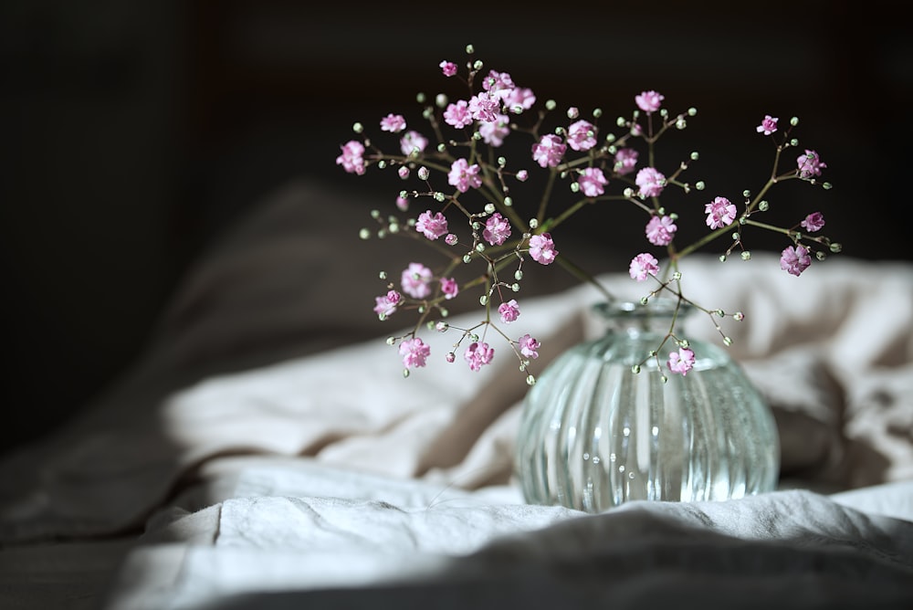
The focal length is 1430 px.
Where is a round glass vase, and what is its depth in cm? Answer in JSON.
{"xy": [643, 420], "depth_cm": 50.9}
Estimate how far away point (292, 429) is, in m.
0.63
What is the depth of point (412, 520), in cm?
44.9
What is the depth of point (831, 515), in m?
0.48
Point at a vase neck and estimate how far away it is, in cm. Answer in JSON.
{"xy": [642, 316], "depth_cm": 52.7}
